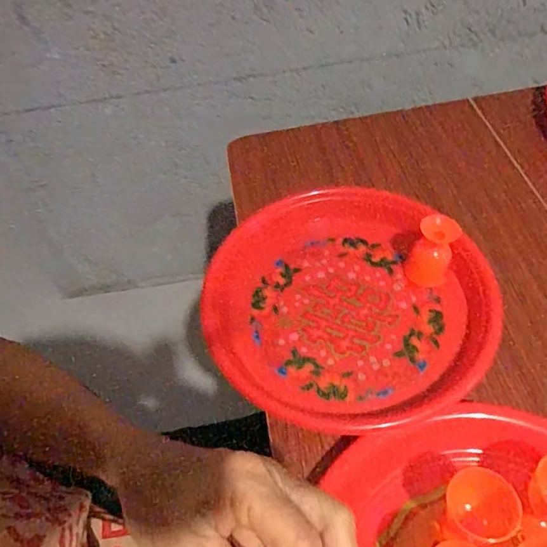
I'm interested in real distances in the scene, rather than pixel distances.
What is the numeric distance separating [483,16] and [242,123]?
420mm

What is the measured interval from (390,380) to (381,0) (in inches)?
23.38

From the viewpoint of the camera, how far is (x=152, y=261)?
109.4 centimetres

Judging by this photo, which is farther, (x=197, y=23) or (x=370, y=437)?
(x=197, y=23)

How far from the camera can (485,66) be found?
806 millimetres

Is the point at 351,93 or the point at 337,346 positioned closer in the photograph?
the point at 337,346

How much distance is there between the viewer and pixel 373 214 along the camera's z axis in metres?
0.500

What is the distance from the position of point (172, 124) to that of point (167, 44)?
138 millimetres

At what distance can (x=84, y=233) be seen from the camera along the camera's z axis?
38.93 inches

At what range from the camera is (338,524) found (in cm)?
21.6

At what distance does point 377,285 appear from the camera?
463mm

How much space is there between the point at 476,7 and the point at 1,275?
1043 millimetres

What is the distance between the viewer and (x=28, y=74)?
0.726 metres

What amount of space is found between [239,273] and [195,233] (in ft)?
1.970

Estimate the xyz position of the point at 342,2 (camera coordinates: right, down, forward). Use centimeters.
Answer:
(10.2, -40.1, 70.9)

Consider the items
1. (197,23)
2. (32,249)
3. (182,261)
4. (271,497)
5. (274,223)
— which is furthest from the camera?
(182,261)

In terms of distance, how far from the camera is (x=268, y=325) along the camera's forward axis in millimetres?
448

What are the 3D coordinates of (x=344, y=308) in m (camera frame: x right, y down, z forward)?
(0.067, 0.033, 0.451)

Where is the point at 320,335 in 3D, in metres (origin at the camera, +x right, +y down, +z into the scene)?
(0.042, 0.056, 0.435)

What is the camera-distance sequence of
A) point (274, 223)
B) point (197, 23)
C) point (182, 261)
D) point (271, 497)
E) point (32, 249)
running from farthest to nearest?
point (182, 261), point (32, 249), point (197, 23), point (274, 223), point (271, 497)

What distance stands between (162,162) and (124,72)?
0.580ft

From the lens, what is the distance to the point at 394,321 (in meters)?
0.437

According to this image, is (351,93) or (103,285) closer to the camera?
(351,93)
